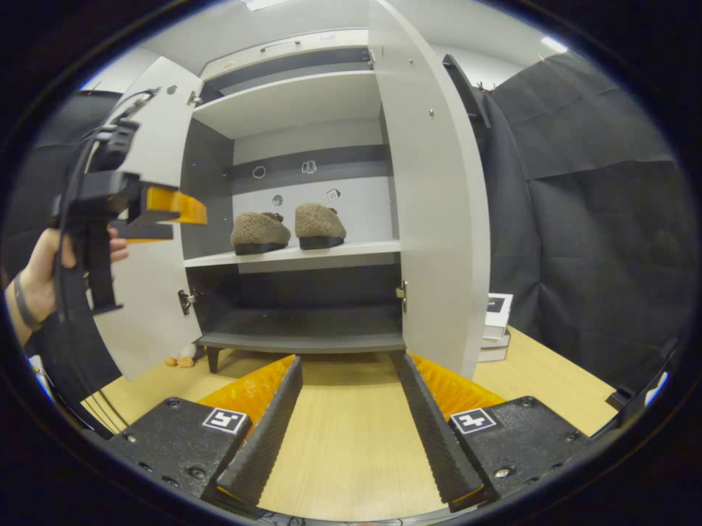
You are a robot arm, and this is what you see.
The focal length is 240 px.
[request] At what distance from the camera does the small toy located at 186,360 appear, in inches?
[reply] It's roughly 18.6 in from the lens.
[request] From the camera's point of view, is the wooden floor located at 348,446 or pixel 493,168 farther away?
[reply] Pixel 493,168, by depth.
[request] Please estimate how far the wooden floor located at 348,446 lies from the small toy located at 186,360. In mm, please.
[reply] Somewhere around 504 mm.
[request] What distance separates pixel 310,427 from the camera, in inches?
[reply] The camera is 11.9 in from pixel 310,427.
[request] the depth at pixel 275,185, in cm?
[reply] Approximately 65.2 cm.
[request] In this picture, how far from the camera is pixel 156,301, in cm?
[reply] About 32.7 cm from the camera.
